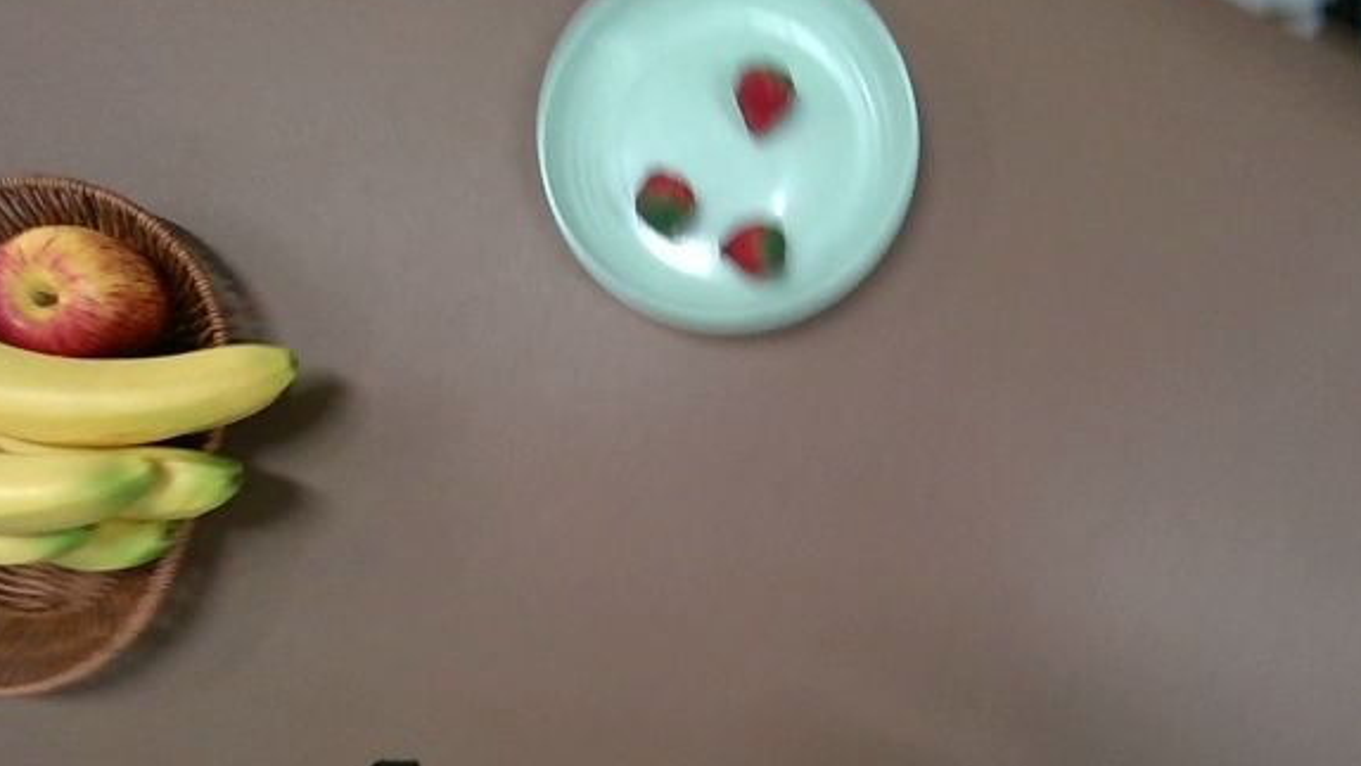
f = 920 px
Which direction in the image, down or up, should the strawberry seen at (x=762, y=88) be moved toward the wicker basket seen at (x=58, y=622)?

down

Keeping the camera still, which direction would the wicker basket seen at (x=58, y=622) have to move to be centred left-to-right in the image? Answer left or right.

right

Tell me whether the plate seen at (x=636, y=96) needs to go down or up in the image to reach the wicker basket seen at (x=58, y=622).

down

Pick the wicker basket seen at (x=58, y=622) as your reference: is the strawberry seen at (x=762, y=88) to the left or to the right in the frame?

right

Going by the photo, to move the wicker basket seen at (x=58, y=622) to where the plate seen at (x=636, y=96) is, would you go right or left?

right

